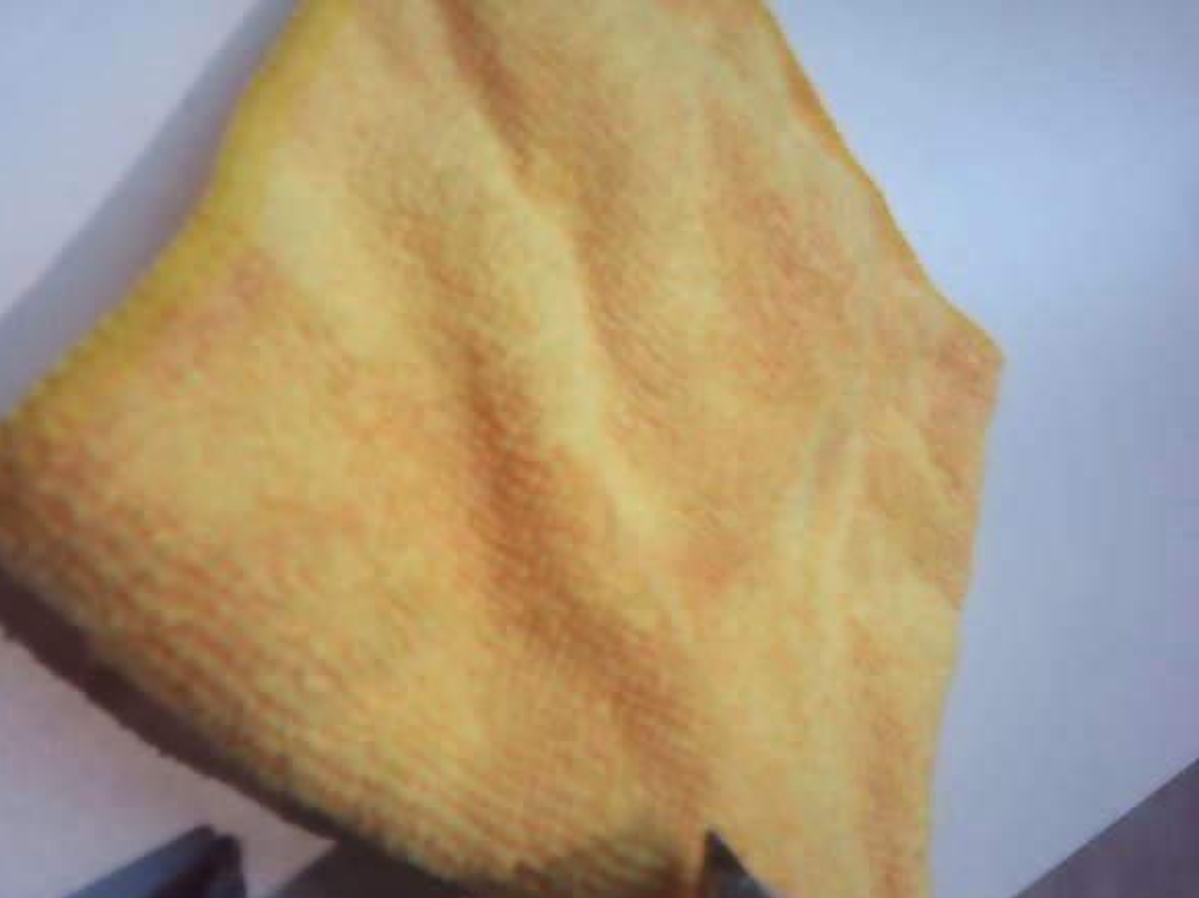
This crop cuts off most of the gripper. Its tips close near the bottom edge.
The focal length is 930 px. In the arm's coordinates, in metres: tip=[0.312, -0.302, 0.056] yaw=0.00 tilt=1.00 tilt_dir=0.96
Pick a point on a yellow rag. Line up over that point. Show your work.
Yellow rag: pixel (514, 464)
Spot straight below the gripper: (423, 862)
Offset right in the picture: about 0.007 m
Offset up in the picture: about 0.045 m
Picture right, in the arm's axes = (cos(yaw), sin(yaw)) = (cos(0.00), sin(0.00)) = (1.000, 0.000)
Picture up, in the arm's axes = (-sin(yaw), cos(yaw)) = (0.000, 1.000)
Move = offset right * picture right + offset up * picture up = 0.007 * (1.000, 0.000) + 0.045 * (0.000, 1.000) = (0.007, 0.045) m
Goal = tip + move = (0.312, -0.302) + (0.007, 0.045) = (0.319, -0.257) m
Distance to move = sqrt(0.007^2 + 0.045^2) = 0.046 m
Lined up before moving (within 0.02 m)? 0.046 >= 0.02, so no
